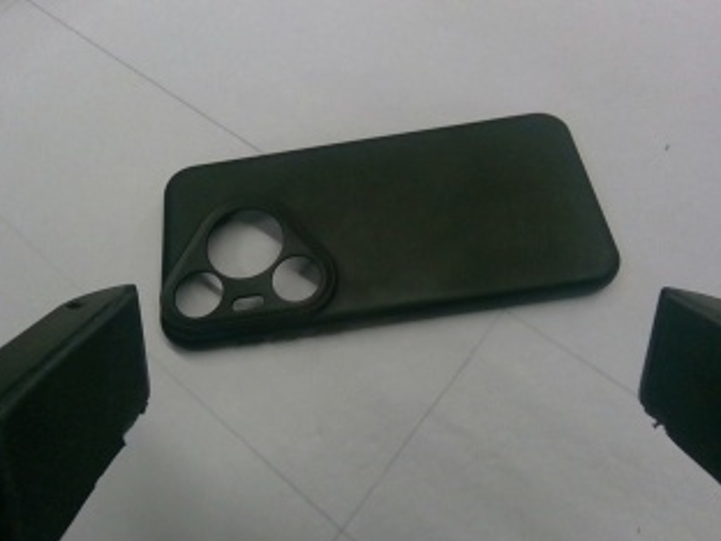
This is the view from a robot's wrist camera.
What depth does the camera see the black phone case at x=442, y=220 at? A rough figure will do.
19 cm or so.

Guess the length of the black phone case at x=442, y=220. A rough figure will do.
It's 16 cm long.

